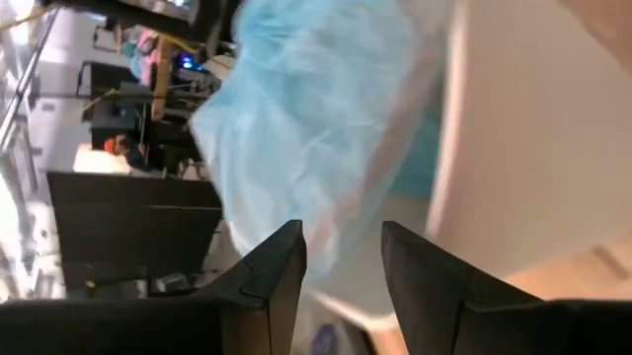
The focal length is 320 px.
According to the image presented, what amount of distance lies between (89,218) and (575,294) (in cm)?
386.3

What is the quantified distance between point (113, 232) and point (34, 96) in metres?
1.61

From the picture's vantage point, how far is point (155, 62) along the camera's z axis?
2342 millimetres

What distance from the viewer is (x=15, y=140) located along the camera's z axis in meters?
3.27

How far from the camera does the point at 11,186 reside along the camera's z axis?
3.28m

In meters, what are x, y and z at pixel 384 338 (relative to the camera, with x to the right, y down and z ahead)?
(0.108, 0.258, 0.518)

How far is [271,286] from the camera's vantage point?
6.2 centimetres

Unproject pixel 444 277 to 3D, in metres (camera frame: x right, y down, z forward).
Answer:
(0.026, 0.020, 0.066)

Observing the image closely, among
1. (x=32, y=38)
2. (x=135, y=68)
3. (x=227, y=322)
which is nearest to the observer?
(x=227, y=322)

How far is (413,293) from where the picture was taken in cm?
8.0

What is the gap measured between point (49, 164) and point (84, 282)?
1342 mm

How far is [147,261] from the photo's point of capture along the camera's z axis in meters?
3.60

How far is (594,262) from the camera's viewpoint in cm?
29.1

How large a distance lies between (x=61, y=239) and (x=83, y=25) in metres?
2.19

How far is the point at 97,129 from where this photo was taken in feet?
11.15

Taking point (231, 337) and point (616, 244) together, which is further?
point (616, 244)

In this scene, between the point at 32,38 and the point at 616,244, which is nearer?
the point at 616,244

